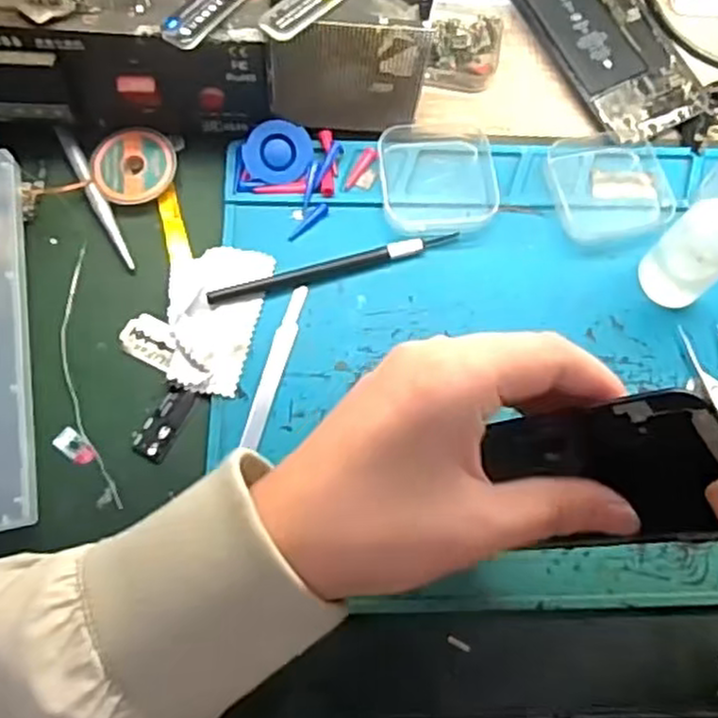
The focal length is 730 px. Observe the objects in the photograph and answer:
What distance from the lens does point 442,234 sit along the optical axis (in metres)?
0.39

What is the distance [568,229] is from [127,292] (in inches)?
9.47

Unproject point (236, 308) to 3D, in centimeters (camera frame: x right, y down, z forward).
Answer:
(-6.3, -2.7, 37.7)

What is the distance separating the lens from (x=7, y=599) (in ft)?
0.78

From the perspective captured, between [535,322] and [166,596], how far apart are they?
0.763 ft

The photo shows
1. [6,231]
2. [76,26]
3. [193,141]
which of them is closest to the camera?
[76,26]

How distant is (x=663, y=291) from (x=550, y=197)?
0.08 meters

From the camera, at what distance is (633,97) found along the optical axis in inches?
16.75

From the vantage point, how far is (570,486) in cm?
25.3

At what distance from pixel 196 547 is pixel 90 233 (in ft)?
0.71

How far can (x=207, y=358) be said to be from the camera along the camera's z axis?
367 mm

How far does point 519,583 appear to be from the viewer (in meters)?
0.34

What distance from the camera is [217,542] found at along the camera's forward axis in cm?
23.7

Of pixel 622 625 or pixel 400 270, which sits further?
pixel 400 270

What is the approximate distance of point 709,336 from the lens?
38.5cm

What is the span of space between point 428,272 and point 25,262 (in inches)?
8.24

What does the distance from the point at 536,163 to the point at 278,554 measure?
10.91 inches

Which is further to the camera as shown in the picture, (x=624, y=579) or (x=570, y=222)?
(x=570, y=222)

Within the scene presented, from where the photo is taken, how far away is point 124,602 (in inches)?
9.44

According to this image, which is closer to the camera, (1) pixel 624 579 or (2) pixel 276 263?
(1) pixel 624 579

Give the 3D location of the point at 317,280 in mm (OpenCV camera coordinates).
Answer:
(-22, -42, 383)

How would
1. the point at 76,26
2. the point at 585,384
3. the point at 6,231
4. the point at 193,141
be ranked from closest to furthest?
the point at 585,384 → the point at 76,26 → the point at 6,231 → the point at 193,141

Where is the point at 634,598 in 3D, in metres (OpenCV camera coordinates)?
(0.126, 0.109, 0.343)
